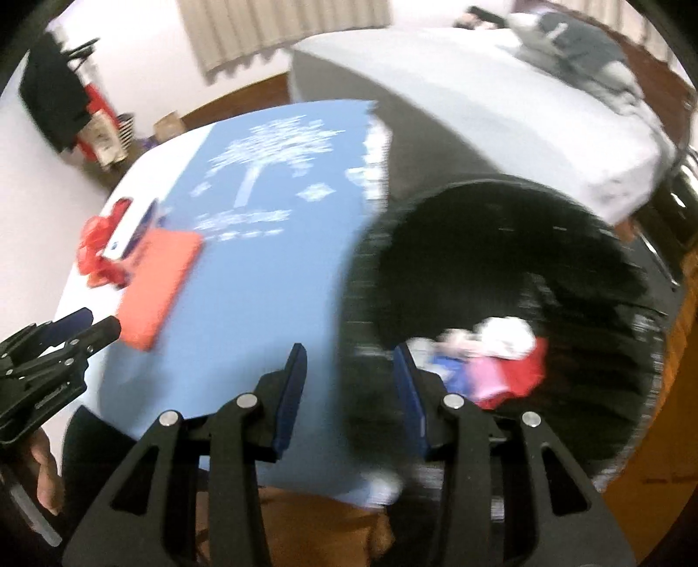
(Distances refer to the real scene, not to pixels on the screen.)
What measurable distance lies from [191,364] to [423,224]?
26.1cm

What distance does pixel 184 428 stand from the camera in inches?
2.48

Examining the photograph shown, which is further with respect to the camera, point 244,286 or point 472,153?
point 472,153

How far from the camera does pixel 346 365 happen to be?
173mm

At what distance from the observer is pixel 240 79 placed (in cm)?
150.1

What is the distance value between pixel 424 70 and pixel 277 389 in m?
0.88

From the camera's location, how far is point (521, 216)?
0.26 m

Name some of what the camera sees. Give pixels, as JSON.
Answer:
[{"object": "black-lined trash bin", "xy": [601, 235]}]

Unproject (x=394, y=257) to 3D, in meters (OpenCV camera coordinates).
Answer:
(0.039, -0.026, 0.237)

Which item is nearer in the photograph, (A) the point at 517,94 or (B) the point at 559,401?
(B) the point at 559,401

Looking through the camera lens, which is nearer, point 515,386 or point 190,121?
point 515,386

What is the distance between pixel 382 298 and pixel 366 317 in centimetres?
4.0

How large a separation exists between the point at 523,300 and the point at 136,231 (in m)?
0.52

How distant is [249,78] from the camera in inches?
60.11

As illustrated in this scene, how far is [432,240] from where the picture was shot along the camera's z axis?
267 millimetres

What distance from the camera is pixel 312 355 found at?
8.07 inches

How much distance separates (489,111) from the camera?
0.43m

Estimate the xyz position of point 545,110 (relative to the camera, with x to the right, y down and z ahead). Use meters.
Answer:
(0.515, -0.467, 0.447)
